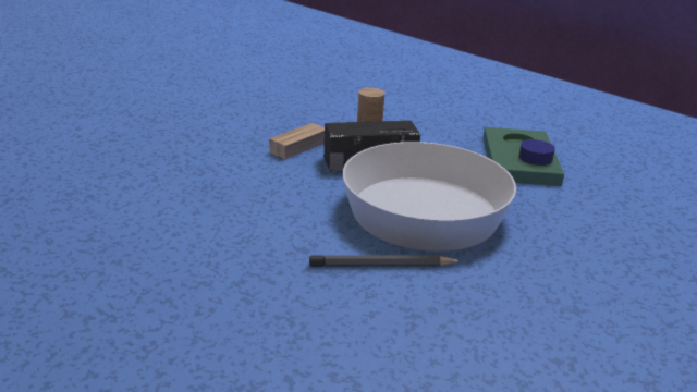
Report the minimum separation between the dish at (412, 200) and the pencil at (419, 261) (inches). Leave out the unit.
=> 0.5
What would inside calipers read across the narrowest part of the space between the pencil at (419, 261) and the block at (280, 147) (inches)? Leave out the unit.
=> 6.3
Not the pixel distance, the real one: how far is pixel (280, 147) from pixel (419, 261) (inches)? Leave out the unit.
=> 7.6
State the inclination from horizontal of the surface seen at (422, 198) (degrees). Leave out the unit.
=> 0
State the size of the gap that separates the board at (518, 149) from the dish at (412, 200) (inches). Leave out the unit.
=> 1.0
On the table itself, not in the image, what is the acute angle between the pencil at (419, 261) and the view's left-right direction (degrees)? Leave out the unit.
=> 4
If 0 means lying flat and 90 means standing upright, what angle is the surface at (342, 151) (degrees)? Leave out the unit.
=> 90
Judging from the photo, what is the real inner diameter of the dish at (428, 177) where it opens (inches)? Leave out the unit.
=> 4.9
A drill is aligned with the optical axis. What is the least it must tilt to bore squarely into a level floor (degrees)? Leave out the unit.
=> 62
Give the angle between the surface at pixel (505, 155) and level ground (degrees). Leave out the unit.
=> 0
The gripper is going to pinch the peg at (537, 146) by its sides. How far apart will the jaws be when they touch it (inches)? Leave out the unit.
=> 1.1
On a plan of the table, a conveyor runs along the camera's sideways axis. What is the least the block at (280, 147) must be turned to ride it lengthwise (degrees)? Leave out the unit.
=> 49
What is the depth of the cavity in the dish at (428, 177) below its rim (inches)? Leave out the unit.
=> 1.1
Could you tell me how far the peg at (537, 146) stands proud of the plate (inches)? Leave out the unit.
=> 0.4
